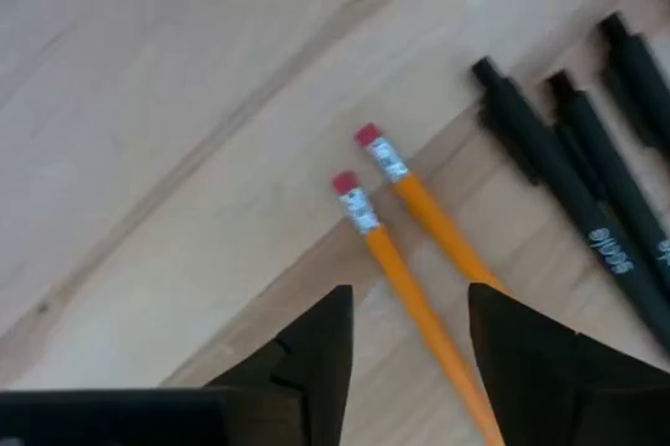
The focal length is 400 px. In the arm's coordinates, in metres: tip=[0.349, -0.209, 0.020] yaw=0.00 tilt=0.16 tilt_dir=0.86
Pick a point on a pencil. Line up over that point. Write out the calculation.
Pencil: pixel (355, 198)
Spot straight below the gripper: (394, 270)
Gap right in the image ≈ -0.012 m
Gap up in the image ≈ 0.024 m
Image right, in the arm's axes = (cos(yaw), sin(yaw)) = (cos(0.00), sin(0.00)) = (1.000, 0.000)
Image up, in the arm's axes = (-sin(yaw), cos(yaw)) = (0.000, 1.000)
Move = gap right · image right + gap up · image up = -0.012 · (1.000, 0.000) + 0.024 · (0.000, 1.000) = (-0.012, 0.024) m
New position = tip + move = (0.349, -0.209) + (-0.012, 0.024) = (0.337, -0.185) m
Distance to move = √((-0.012)² + 0.024²) = 0.027 m
Lined up already (within 0.02 m)? 0.027 ≥ 0.02, so no
